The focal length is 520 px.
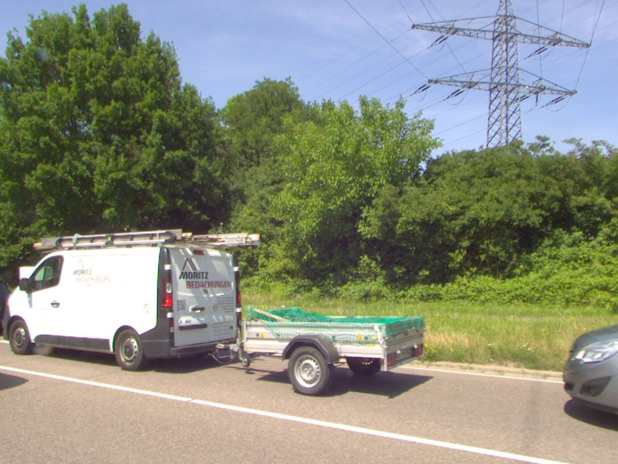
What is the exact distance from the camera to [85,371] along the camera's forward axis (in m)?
7.98

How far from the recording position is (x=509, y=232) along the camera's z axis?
1865 cm

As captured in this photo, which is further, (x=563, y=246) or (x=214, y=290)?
(x=563, y=246)

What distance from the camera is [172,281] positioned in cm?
791

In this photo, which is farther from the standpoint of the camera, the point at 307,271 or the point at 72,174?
the point at 72,174

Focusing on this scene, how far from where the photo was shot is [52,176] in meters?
24.6

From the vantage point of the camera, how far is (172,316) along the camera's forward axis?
25.7ft

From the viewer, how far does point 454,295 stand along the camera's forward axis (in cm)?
1760

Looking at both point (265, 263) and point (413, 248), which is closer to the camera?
point (413, 248)

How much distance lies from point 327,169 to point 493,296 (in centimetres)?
706

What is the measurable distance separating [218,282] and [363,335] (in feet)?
11.0

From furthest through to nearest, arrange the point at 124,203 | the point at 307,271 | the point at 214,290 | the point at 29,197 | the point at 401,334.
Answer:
the point at 29,197, the point at 124,203, the point at 307,271, the point at 214,290, the point at 401,334

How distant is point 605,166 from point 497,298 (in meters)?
6.07

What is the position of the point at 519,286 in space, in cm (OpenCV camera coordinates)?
(680, 169, 1689)

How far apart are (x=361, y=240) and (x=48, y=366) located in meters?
14.2

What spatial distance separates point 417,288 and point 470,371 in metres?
10.5

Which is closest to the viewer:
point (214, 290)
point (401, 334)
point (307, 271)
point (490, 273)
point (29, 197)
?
point (401, 334)

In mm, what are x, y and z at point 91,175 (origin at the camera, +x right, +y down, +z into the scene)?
(-10131, -2510, 24617)

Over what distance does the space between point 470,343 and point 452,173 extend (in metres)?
12.4

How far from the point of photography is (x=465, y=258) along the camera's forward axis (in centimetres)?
1873

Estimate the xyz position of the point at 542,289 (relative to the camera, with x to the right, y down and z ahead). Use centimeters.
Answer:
(714, 170, 1603)

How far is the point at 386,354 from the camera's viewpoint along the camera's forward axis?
616 cm

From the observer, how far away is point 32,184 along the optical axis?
79.4ft
